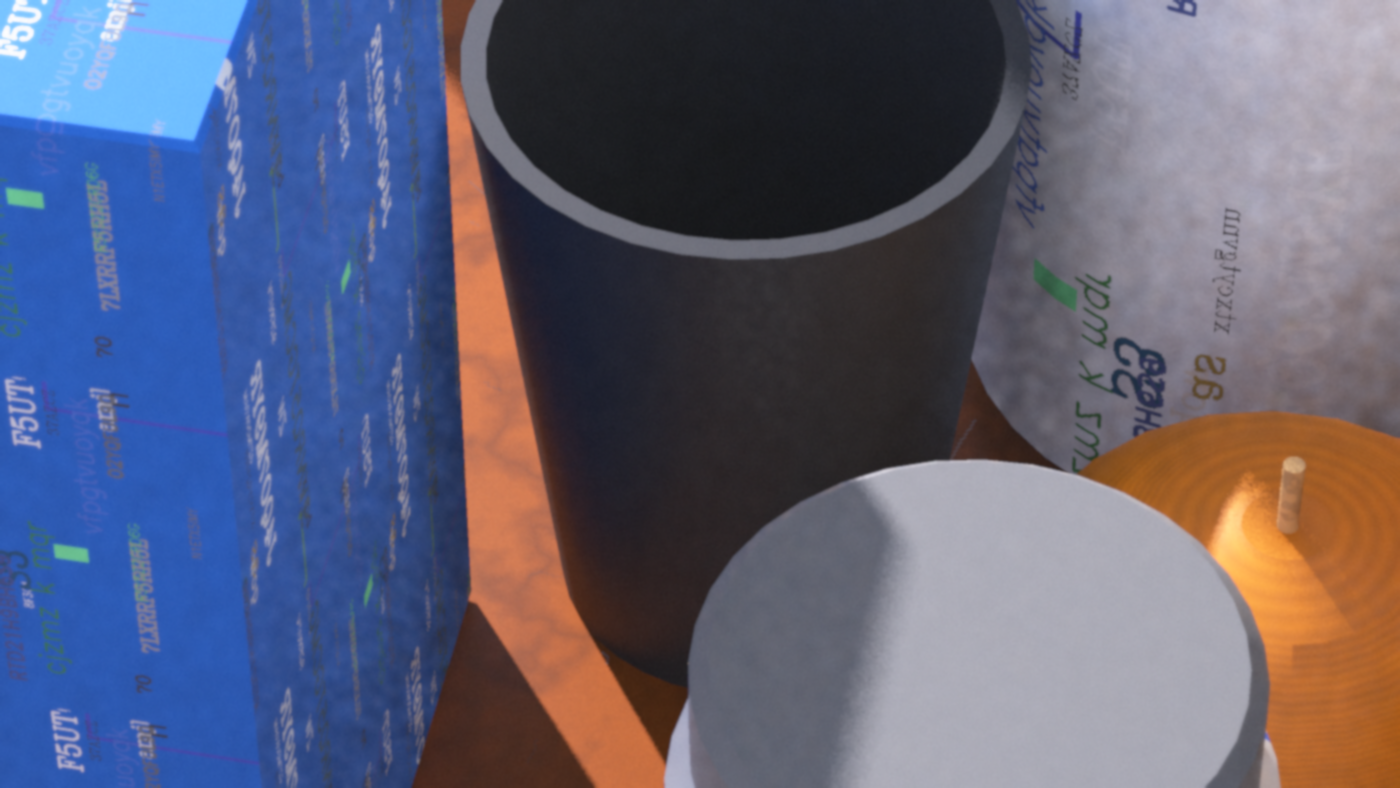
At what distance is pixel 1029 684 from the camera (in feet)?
1.771

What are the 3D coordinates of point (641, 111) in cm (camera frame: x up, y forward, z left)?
(3.5, 68.7, 0.7)

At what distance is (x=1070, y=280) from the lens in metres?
0.690

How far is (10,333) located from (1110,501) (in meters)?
0.113

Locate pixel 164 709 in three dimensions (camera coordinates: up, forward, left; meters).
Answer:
(-0.034, 0.590, 0.058)

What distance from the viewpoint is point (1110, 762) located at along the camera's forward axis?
533mm

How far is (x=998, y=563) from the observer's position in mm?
551

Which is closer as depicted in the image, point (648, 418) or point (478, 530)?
point (648, 418)

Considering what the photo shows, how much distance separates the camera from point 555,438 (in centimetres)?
67.3

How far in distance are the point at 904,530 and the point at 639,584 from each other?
5.21 inches

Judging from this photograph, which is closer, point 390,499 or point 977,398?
point 390,499

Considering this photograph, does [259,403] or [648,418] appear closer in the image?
[259,403]

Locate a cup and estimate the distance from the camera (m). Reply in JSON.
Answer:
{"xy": [728, 335], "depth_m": 0.636}

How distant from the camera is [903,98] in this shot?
2.230ft

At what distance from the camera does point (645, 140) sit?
690 millimetres

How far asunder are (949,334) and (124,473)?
0.426 feet

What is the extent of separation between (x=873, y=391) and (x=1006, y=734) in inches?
4.78

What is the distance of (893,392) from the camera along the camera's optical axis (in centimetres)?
65.4
